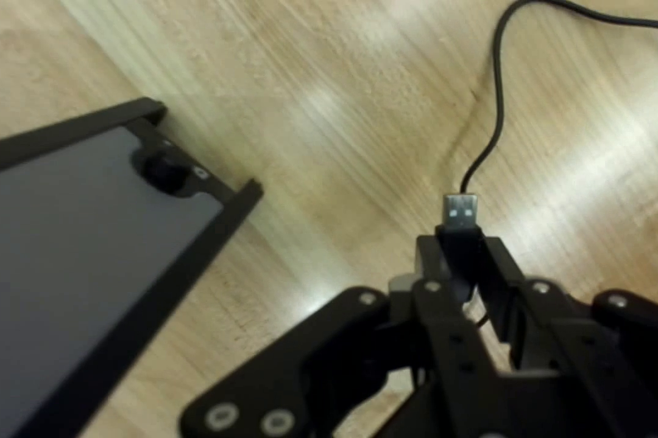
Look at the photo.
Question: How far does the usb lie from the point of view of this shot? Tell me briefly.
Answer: Depth: 6.5 in.

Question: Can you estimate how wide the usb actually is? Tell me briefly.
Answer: The usb: about 0.5 in.

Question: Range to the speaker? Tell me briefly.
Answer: 4.5 in.

